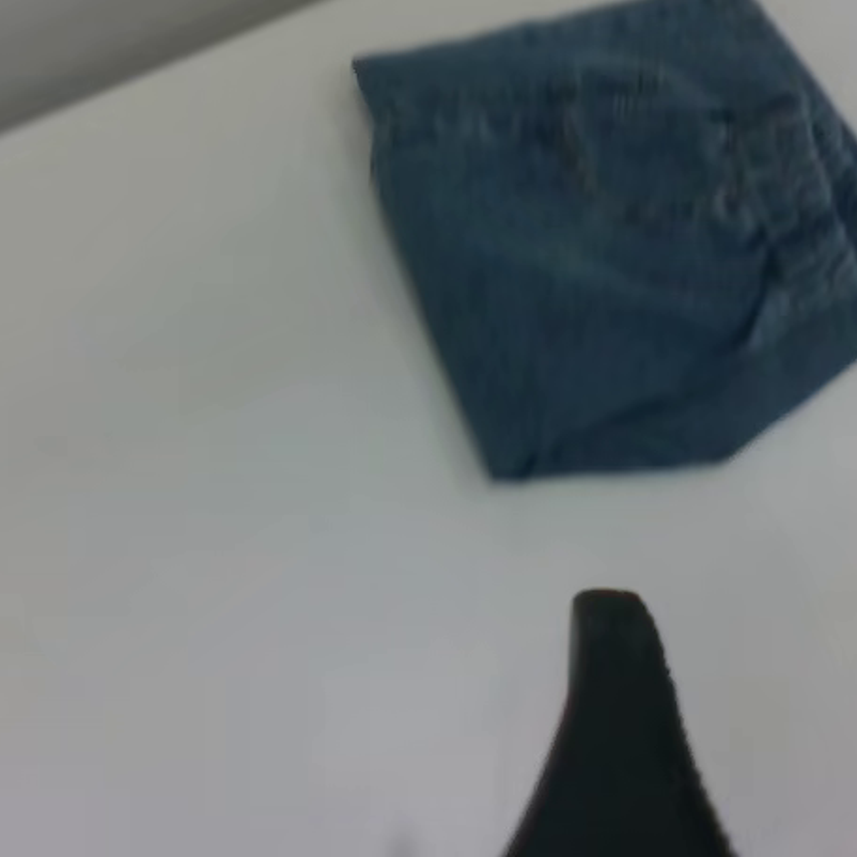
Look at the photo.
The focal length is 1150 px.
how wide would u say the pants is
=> Approx. 10.6 inches.
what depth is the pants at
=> Approx. 24.5 inches.
